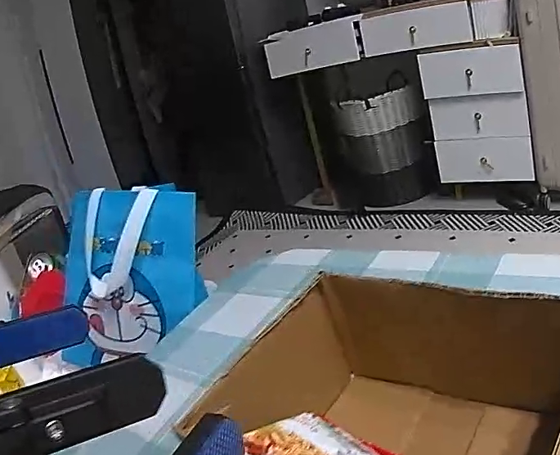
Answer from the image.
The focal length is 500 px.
**Distance of the spot at [410, 63] from the lens?**
2.06 metres

**Could you tell me how far apart the spot at [497, 88] and the spot at [76, 232] really are?**
1.44 metres

**Judging by depth only, is the spot at [76, 232] nearer to the viewer than the spot at [278, 216]?**
yep

**Which one is closer up, the spot at [447, 412] or the spot at [497, 88]?**
the spot at [447, 412]

**What is the distance between the spot at [342, 48] and the spot at [278, 216], measured point to point?**
0.76 metres

**Distance between the spot at [199, 11] and the spot at [410, 63] please**
0.94 metres

**What's the range from the camera to the spot at [199, 11]?**
1.96 metres

